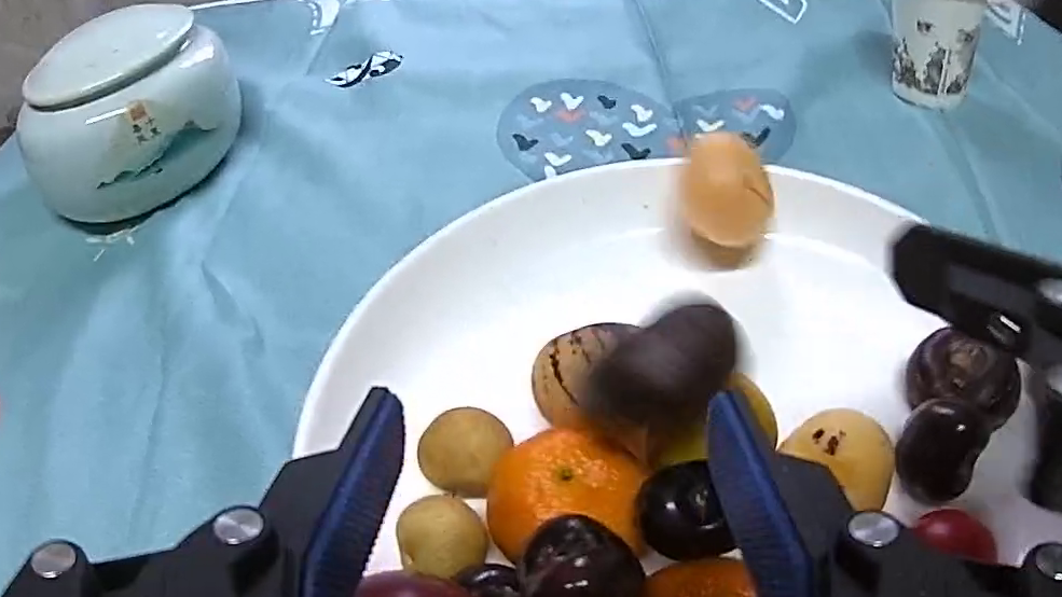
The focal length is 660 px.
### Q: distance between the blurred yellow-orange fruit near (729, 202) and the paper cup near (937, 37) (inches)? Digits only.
9.1

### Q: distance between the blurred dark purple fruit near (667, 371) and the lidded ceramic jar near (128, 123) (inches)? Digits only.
10.7

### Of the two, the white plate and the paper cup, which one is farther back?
paper cup

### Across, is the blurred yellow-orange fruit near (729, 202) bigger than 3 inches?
No.

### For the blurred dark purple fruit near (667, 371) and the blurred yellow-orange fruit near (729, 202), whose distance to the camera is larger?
blurred yellow-orange fruit

